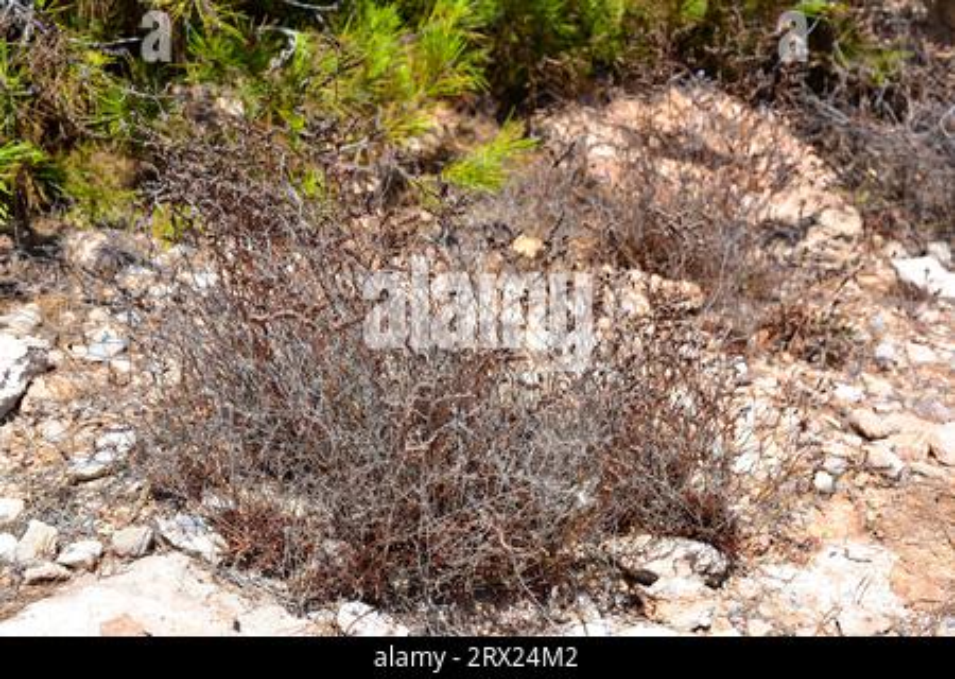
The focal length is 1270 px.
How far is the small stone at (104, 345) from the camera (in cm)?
299.6
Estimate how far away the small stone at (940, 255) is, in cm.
377.5
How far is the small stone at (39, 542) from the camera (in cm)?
246.7
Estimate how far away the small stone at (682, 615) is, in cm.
245.5
